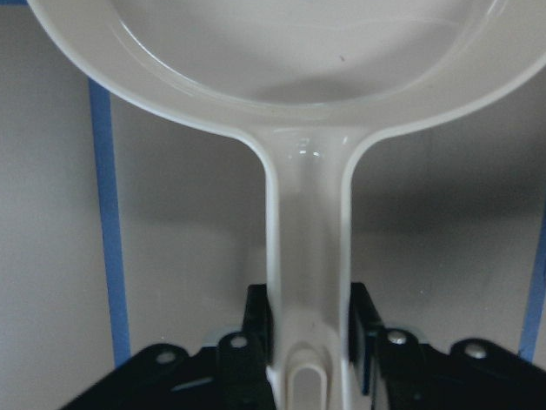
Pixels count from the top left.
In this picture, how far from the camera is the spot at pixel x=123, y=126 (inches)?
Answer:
8.2 inches
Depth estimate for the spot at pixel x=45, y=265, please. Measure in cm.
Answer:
22.5 centimeters
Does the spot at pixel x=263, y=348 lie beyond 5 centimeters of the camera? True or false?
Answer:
true
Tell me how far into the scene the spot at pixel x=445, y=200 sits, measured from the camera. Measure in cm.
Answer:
21.6 centimeters
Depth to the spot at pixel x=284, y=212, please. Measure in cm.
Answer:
15.1 centimeters
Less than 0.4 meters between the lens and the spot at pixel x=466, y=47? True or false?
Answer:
true
